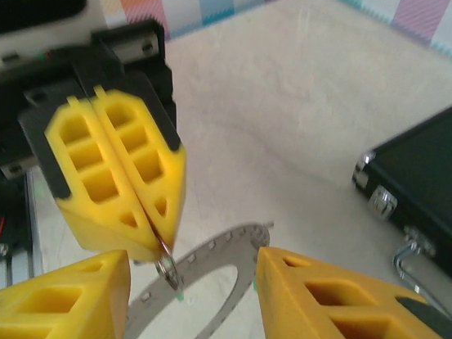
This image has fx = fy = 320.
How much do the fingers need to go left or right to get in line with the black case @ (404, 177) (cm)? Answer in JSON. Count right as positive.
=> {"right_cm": 23.2}
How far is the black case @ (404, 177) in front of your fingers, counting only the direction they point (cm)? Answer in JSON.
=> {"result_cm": 22.6}
